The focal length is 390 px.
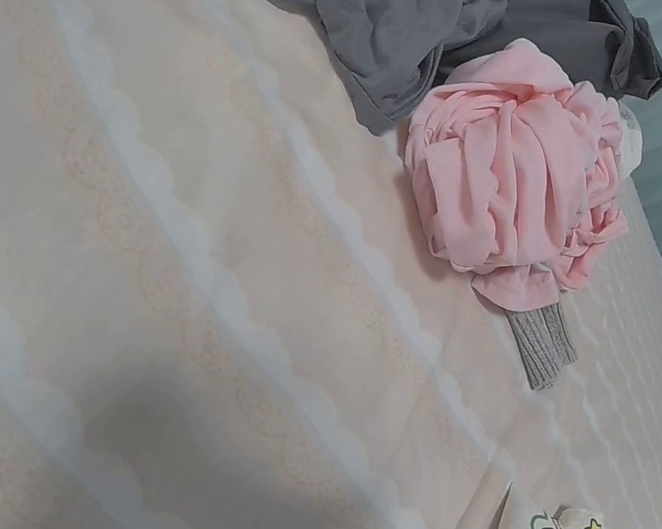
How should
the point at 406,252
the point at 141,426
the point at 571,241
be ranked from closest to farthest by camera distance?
the point at 141,426
the point at 406,252
the point at 571,241

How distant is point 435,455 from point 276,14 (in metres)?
0.277

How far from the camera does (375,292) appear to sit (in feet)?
0.680

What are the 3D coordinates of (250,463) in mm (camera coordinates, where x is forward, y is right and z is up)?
(140, -34, -73)

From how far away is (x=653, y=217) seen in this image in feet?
3.805

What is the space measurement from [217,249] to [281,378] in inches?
2.30

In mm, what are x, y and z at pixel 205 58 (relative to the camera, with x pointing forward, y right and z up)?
(194, -65, 102)

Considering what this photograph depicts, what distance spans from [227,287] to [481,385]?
6.65 inches

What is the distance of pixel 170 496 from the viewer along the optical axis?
0.394 feet

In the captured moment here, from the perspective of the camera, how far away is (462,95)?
0.240 meters

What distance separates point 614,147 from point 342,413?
303 millimetres

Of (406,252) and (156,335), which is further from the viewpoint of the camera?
(406,252)

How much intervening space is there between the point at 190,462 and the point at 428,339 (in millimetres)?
142

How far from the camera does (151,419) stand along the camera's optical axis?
12.8 cm

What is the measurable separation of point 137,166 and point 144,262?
0.040 metres

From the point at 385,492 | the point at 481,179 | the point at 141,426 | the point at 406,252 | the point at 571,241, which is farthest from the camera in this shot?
the point at 571,241

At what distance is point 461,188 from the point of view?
0.666ft

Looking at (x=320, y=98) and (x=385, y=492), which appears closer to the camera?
(x=385, y=492)

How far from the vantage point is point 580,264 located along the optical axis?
0.341 m

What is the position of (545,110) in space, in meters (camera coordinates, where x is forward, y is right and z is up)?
(0.212, 0.122, 0.100)

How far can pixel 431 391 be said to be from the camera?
0.205 m

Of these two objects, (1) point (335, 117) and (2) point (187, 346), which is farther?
(1) point (335, 117)

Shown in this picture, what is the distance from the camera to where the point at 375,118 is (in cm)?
24.5
